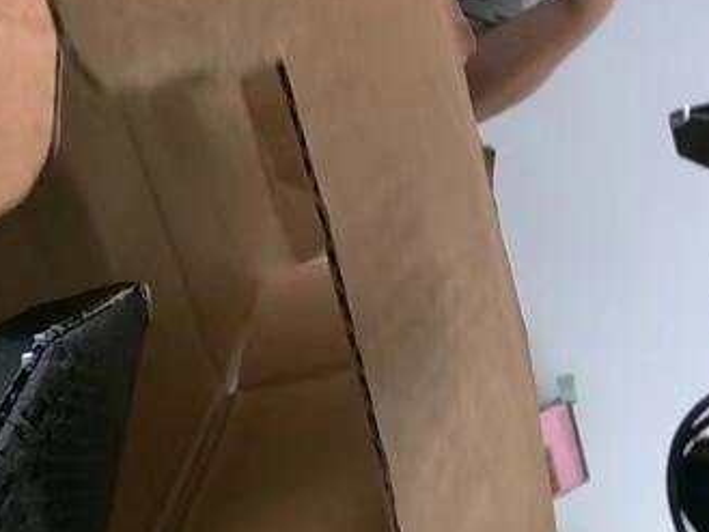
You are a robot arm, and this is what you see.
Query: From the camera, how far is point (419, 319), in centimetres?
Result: 9.3 cm
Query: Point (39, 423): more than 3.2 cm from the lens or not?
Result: Yes
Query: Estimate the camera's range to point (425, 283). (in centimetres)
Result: 9.4 cm
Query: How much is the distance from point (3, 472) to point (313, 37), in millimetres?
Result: 48 mm
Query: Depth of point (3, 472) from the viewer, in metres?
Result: 0.066 m
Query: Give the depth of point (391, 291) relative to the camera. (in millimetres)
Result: 90 mm
